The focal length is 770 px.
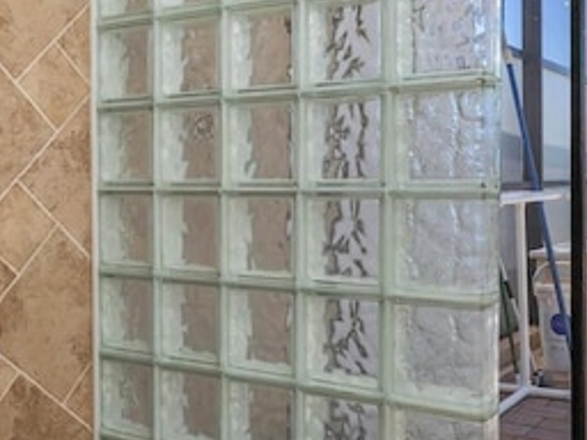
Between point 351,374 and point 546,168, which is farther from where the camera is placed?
point 546,168

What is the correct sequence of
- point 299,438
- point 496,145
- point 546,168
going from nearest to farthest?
point 496,145 < point 299,438 < point 546,168

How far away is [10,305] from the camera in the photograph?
1804 mm

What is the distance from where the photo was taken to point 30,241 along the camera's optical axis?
1838 mm

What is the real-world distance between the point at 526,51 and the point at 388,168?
1169mm

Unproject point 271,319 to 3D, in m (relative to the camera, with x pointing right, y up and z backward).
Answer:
(-0.04, -0.22, -1.71)

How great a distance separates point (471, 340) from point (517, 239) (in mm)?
1327

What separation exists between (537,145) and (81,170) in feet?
4.71

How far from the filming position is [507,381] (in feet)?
8.76

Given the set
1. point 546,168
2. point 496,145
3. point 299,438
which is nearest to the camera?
point 496,145

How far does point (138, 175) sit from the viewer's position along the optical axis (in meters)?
1.92

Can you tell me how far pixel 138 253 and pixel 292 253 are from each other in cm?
47

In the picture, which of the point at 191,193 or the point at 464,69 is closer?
the point at 464,69

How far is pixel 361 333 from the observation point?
5.19ft

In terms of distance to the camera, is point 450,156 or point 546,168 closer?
point 450,156

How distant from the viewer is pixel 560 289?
2.49 m

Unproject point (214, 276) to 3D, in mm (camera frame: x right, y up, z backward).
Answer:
(-175, -127, -1776)

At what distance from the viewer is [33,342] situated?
1854 mm

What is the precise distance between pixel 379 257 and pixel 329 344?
9.1 inches

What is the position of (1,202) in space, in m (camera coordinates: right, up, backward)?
(-0.64, 0.04, -1.78)

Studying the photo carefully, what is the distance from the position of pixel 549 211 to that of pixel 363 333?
3.85ft

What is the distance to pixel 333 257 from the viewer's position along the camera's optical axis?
162cm

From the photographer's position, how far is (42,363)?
6.15ft
